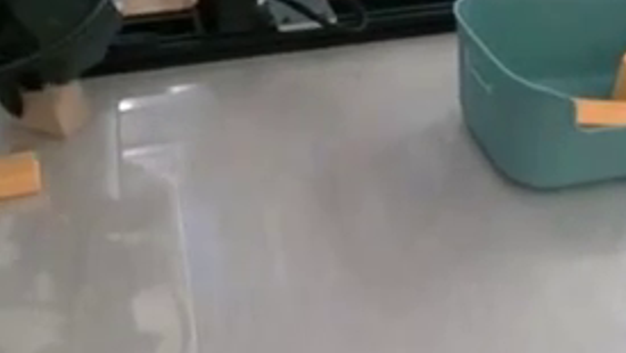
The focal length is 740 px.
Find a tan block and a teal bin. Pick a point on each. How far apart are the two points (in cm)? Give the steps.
Tan block: pixel (55, 110), depth ≈ 53.2 cm
Teal bin: pixel (547, 30), depth ≈ 51.8 cm
Offset across the image ≈ 35.4 cm
Depth offset = 53.2 - 51.8 = 1.4 cm
Straight-line distance = √(offset across the image² + depth offset²) = √(35.4² + 1.4²) = 35.4 cm
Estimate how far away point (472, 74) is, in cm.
46.9
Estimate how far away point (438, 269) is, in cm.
42.0
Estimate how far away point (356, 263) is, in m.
0.43
